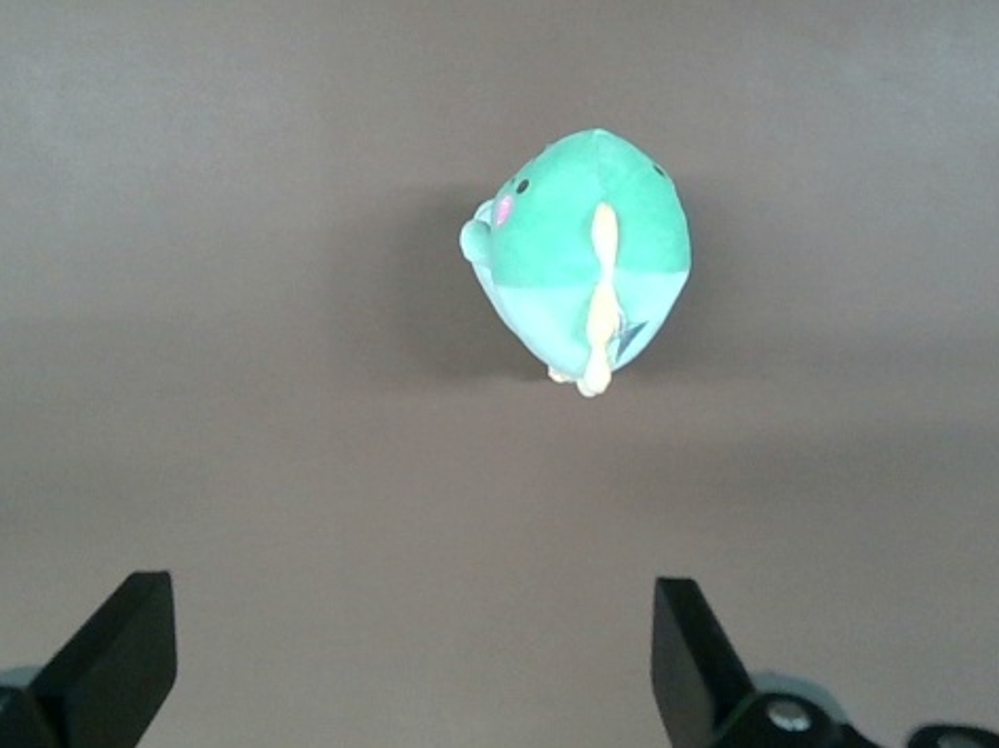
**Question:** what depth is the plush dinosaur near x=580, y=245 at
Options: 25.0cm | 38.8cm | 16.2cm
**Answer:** 38.8cm

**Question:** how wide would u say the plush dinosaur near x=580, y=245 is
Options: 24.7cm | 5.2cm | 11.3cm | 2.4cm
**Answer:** 11.3cm

